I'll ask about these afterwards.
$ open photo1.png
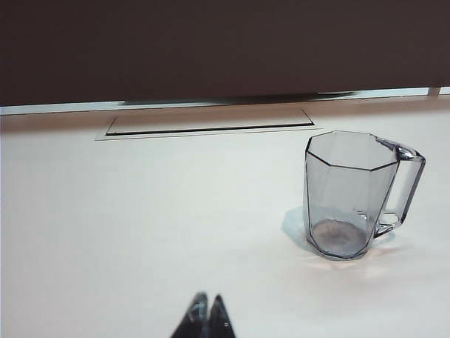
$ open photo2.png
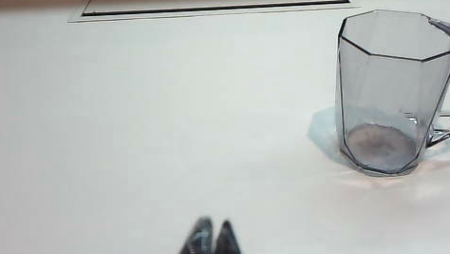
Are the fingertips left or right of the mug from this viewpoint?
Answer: Left.
